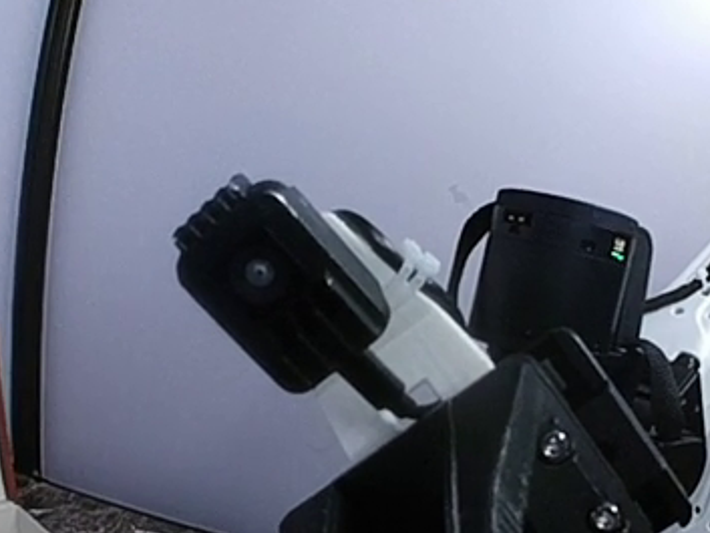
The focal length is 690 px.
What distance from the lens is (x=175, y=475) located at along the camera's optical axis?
79.2cm

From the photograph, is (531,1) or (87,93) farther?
(87,93)

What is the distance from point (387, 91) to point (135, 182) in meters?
0.31

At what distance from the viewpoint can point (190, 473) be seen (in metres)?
0.79

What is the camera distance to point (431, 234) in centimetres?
69.7

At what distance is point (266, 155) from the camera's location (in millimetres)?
734

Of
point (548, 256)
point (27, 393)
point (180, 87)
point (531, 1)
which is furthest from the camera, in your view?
point (27, 393)

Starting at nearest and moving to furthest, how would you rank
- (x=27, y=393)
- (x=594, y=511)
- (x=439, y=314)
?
1. (x=594, y=511)
2. (x=439, y=314)
3. (x=27, y=393)

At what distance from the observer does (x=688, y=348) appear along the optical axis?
0.30 metres

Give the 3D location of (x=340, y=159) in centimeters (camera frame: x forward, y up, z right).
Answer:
(71.5, 11.1, -1.5)

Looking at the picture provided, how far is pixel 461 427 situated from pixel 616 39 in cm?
60.7

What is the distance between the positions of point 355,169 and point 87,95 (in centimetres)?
35.1

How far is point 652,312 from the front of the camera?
33.5 cm

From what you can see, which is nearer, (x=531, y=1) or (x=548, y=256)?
(x=548, y=256)

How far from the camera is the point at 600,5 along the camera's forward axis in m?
0.64

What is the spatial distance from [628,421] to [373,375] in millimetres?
68

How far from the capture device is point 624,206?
2.127 ft

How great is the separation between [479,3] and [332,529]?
2.055ft

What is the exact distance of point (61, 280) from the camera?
81.2cm

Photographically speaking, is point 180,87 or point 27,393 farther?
point 27,393

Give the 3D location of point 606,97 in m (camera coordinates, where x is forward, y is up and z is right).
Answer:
(0.644, 0.172, 0.246)

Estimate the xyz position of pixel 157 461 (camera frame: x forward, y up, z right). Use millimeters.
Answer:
(797, -232, -244)

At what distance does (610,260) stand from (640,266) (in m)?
0.02
